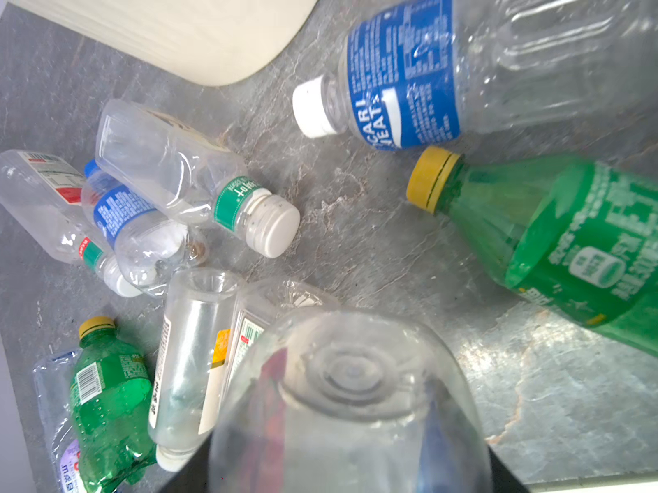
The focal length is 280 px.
1. Distance of the spot at <486, 70> from the lens, in millimeters?
107 mm.
2. Is the distance from the camera to the spot at <232, 465> greater than the distance to the spot at <376, 65>? (yes/no)
No.
3. depth of the spot at <190, 260>
(Unit: millimeters)
238 mm.
4. What is the depth value of the spot at <363, 286>, in millimeters?
198 mm.
5. which one closer to camera, the spot at <245, 108> or the spot at <566, 418>?
The spot at <566, 418>.
6. distance from the spot at <566, 418> to the spot at <190, 260>, in millimeters?
273 mm.
7. dist the spot at <363, 286> to the spot at <232, 465>, in millimeters?
138 mm.
